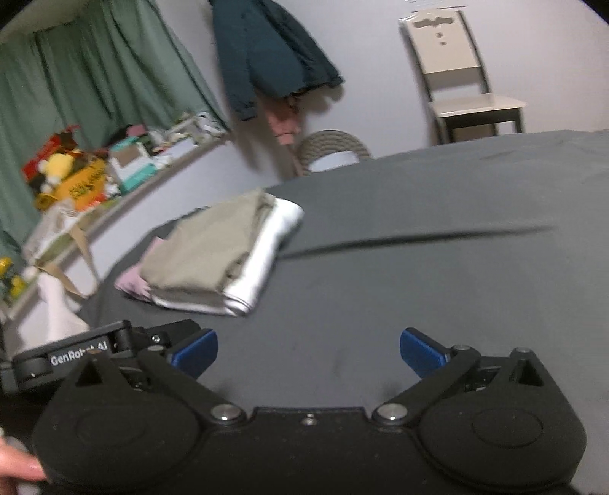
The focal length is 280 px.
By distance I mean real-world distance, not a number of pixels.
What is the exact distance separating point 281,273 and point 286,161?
1.470 meters

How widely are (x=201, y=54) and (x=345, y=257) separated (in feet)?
4.822

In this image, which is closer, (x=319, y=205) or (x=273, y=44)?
(x=319, y=205)

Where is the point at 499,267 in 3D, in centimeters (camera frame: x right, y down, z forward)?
(18.1, 0.2, 22.9)

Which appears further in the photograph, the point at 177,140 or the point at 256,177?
the point at 256,177

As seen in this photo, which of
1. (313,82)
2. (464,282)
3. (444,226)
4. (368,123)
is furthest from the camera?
(368,123)

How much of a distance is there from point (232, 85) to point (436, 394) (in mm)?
1306

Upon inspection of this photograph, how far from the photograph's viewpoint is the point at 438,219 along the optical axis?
31.8cm

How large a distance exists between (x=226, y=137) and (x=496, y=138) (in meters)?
1.254

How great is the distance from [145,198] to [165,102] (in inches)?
26.82

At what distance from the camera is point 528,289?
0.196 metres

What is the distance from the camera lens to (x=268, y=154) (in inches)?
64.72

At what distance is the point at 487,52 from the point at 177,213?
5.592 ft

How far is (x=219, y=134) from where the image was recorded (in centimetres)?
120.6

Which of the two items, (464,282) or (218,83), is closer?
(464,282)

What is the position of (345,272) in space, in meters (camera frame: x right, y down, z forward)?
(0.038, 0.009, 0.313)

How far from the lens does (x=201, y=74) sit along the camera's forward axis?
1.093 m

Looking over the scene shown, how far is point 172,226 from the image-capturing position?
743mm

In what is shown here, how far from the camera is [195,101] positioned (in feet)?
3.683

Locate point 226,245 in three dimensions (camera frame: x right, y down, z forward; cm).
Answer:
(-11.5, -2.6, 37.3)

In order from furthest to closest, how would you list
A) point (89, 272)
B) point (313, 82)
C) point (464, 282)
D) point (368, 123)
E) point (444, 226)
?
point (368, 123)
point (313, 82)
point (89, 272)
point (444, 226)
point (464, 282)

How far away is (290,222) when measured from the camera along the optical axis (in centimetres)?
42.5

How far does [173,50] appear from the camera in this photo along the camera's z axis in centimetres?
96.1
